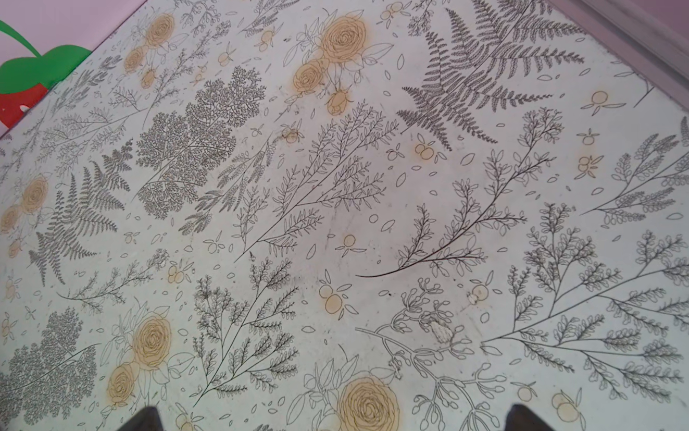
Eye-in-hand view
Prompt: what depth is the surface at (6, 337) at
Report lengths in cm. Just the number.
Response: 33.0

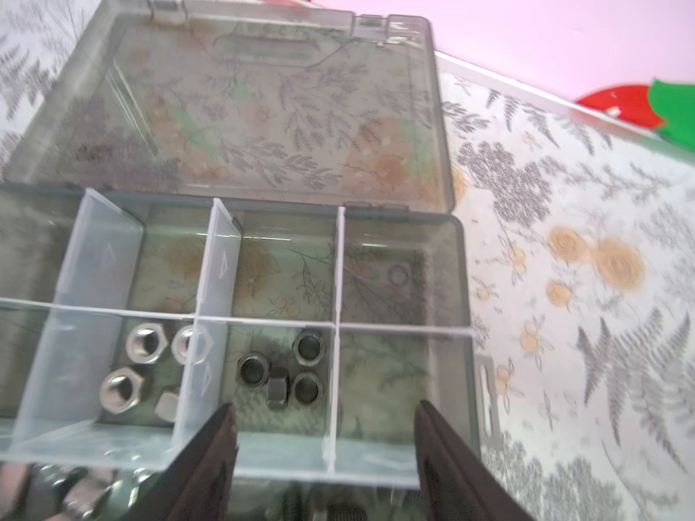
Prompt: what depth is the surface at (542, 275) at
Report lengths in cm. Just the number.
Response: 23.8

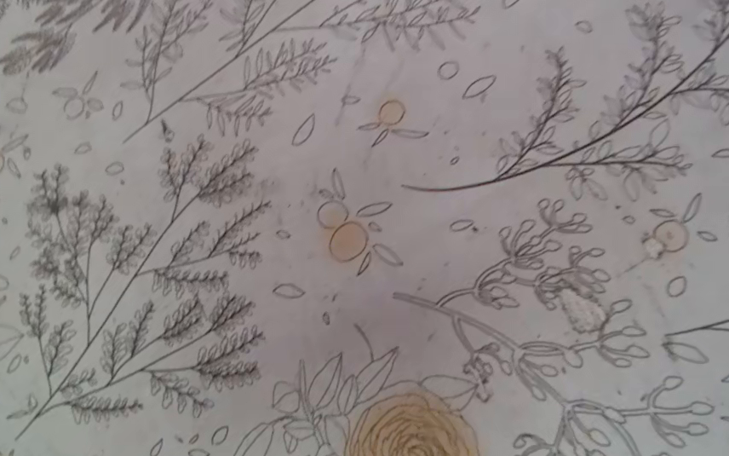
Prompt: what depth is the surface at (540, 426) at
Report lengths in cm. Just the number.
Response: 16.7

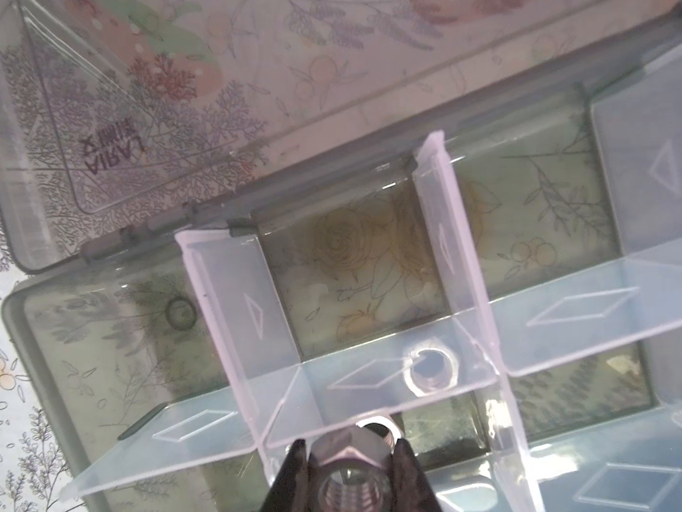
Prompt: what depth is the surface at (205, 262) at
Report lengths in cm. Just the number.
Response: 10.2

